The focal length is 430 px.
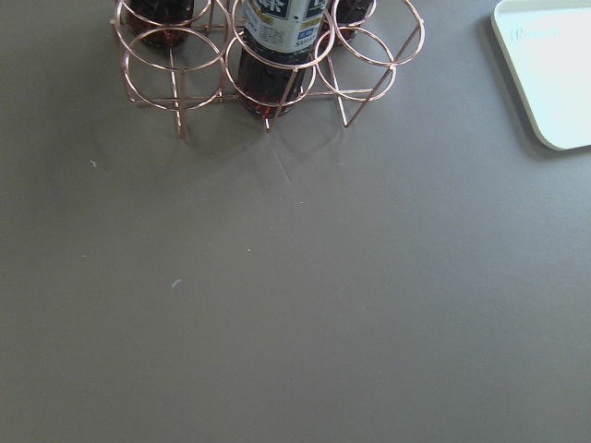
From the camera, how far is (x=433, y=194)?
48.6 cm

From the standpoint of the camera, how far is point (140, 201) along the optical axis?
0.406 meters

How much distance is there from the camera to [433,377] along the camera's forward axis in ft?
1.400

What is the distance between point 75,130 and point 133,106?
0.059 m

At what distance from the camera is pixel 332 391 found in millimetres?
400

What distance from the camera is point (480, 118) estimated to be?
533 mm

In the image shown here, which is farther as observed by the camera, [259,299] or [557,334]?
[557,334]

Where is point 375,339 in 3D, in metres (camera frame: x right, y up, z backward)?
(0.078, -0.114, -0.424)

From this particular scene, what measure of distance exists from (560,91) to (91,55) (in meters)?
0.582

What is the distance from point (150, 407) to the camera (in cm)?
36.0

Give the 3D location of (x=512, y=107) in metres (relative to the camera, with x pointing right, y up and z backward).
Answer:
(0.278, 0.150, -0.551)

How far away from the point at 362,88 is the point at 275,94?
0.427ft

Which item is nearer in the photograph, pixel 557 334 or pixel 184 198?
pixel 184 198

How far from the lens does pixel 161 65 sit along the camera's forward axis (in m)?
0.451

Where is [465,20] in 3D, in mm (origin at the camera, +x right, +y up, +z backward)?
(228, 273, -574)

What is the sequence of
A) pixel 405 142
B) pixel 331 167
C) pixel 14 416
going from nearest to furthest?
pixel 14 416 → pixel 331 167 → pixel 405 142

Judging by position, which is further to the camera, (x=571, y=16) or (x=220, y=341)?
(x=571, y=16)

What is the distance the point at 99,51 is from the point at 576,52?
0.628m

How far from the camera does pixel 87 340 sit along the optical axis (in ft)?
1.188

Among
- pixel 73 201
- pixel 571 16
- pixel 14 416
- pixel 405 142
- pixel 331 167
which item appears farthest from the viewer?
pixel 571 16

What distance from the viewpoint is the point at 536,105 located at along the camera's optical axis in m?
0.561

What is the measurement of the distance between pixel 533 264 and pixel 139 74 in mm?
479

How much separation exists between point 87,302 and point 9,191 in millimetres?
121
